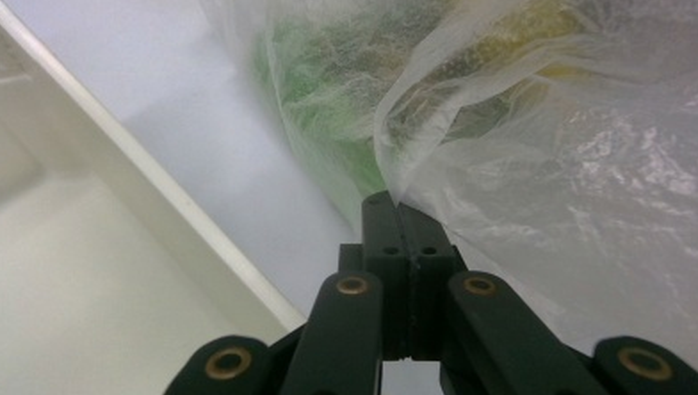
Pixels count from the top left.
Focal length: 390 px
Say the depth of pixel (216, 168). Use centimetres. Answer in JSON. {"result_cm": 19.5}
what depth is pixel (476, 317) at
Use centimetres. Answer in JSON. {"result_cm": 6.2}
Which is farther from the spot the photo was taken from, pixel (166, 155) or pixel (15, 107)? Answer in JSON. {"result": "pixel (166, 155)"}
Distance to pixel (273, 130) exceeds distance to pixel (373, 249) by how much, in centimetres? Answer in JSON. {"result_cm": 12.8}
